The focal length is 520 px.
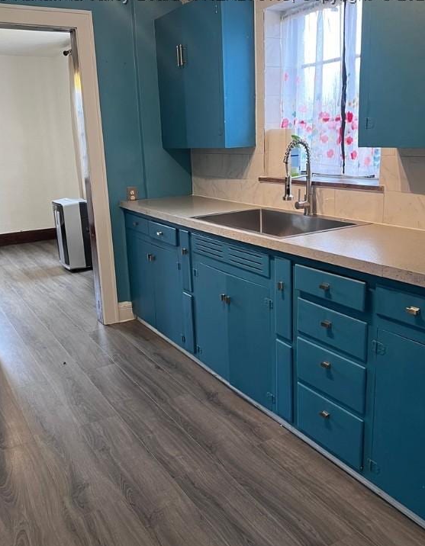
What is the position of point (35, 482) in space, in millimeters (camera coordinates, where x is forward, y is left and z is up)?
(2187, 745, -882)

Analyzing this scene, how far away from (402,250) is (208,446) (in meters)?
1.22

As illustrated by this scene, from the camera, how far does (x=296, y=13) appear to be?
3023 mm

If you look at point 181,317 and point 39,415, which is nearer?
point 39,415

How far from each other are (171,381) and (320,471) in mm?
1112

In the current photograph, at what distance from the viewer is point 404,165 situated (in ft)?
7.59

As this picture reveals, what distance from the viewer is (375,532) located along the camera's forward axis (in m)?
1.83

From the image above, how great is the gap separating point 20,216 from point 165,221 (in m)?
4.71

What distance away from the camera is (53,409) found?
277cm

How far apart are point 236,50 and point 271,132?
0.51 metres

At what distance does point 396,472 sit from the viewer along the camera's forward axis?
73.7 inches

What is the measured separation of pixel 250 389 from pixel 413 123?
1.47 meters

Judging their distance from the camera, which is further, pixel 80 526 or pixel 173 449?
pixel 173 449

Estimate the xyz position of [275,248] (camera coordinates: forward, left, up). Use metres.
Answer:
(2.25, -0.27, 0.11)

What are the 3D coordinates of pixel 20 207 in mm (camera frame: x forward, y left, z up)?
(7244, 2662, 917)

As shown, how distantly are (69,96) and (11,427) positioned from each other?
5.66 metres

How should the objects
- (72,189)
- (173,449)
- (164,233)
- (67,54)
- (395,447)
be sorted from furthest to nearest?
(72,189) > (67,54) > (164,233) > (173,449) > (395,447)

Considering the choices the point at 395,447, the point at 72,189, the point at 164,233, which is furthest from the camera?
the point at 72,189

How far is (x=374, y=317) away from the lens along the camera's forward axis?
1.85 m

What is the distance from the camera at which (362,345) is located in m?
1.91

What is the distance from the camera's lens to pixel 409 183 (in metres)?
2.31

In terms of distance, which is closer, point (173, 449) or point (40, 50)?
point (173, 449)

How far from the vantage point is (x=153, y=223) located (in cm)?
340
